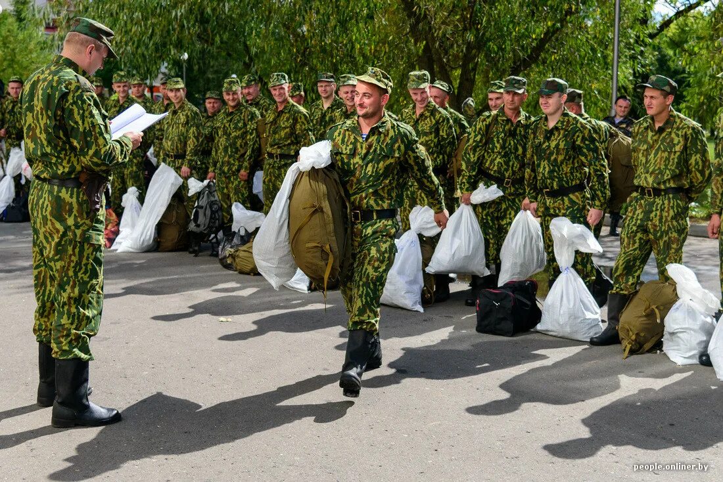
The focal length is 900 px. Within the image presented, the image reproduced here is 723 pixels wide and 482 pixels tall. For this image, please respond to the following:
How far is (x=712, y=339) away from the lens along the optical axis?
576 centimetres

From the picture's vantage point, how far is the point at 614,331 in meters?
6.86

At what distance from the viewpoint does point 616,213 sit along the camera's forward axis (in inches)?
465

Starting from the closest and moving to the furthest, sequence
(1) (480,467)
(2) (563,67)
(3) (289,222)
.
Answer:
1. (1) (480,467)
2. (3) (289,222)
3. (2) (563,67)

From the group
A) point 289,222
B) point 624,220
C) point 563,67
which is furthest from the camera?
point 563,67

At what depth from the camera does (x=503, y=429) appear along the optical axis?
493 cm

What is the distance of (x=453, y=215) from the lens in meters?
8.45

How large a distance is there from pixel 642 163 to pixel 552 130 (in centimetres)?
88

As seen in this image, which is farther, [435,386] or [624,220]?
[624,220]

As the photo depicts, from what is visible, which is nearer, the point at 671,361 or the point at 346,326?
the point at 671,361

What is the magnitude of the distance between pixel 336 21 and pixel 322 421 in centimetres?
1119

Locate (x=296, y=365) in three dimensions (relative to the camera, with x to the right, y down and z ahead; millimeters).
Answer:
(-448, 862, 6211)

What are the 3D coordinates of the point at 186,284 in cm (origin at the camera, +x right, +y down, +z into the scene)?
(-181, 45, 931)

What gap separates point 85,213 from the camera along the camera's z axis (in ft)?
15.7

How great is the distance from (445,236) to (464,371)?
8.10ft

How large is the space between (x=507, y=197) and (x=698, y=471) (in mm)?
4388

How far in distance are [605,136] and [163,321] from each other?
161 inches

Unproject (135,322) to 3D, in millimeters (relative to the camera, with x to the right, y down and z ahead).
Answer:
(-1886, 682, 7473)

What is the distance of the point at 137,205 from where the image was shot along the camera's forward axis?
1215cm

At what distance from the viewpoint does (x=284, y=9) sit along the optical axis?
15.1 metres

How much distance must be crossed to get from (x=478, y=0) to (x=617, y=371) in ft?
30.6

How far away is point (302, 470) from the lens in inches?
170

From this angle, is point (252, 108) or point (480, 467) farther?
point (252, 108)
